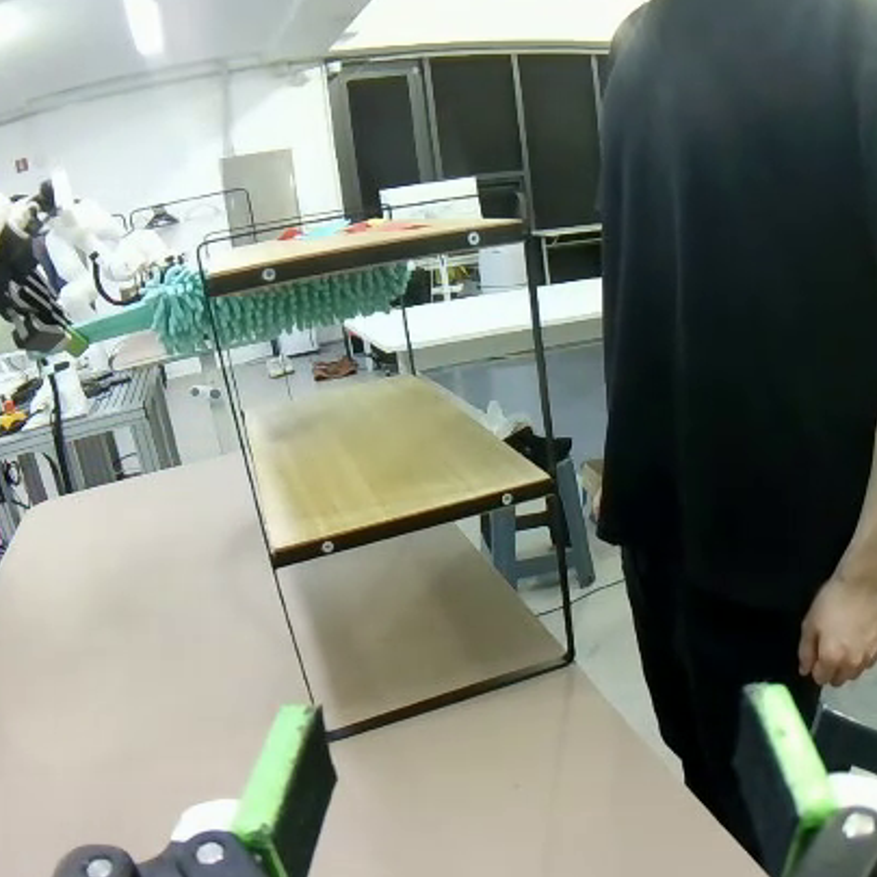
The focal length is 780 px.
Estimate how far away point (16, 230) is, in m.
0.547
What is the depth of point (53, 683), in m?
0.645
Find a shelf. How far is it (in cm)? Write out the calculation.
Pixel: (380, 464)
Opposite edges: (255, 491), (487, 428)
Size in pixels = sqrt((487 - 255)^2 + (491 - 428)^2) = 240 px
Actual size: about 20.2 cm
Depth = focal length * actual size / size in pixels = 780 * 20.2 / 240 = 65.7 cm
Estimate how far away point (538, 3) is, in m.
5.949
